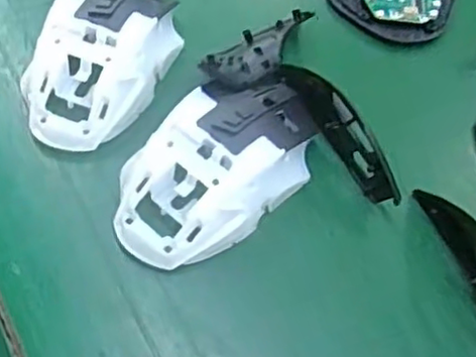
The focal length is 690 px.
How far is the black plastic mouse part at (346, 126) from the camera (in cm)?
34.8
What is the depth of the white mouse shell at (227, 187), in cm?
33.3
